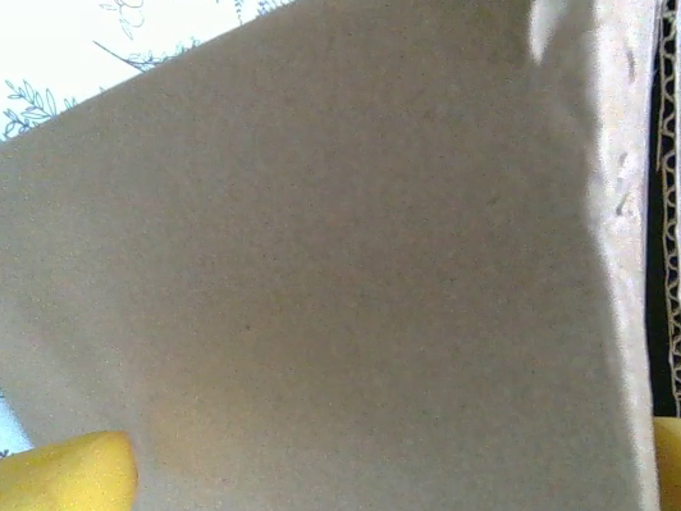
Give the depth of the spot at pixel (63, 506) relative to the camera.
7.8 centimetres
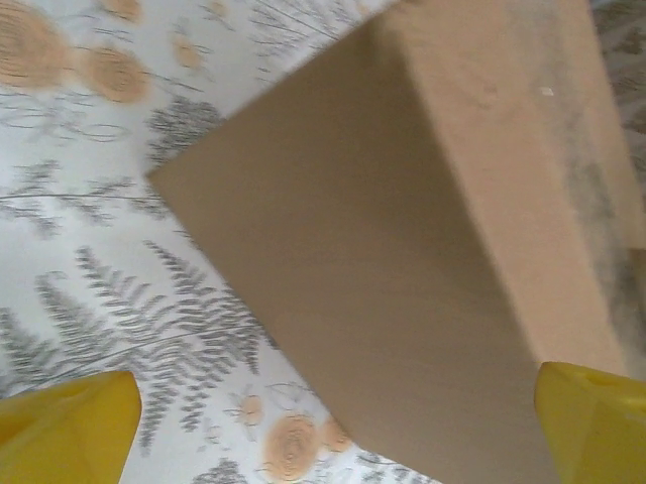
Give the depth of the spot at pixel (48, 95) relative to the camera.
17.5 centimetres
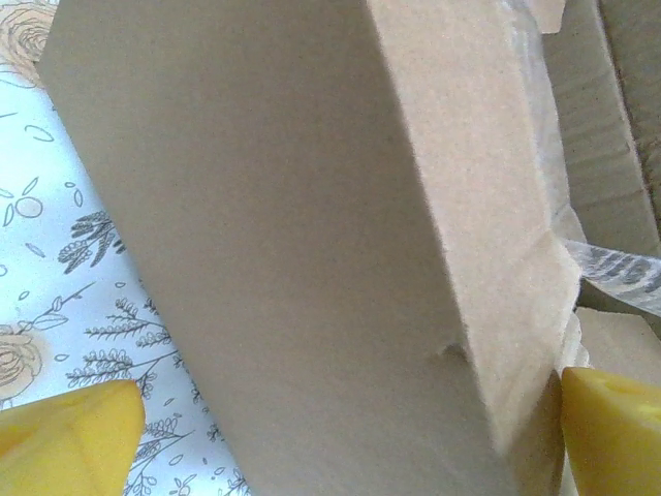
Give the depth of the spot at pixel (202, 439) relative to the camera.
19.9 centimetres
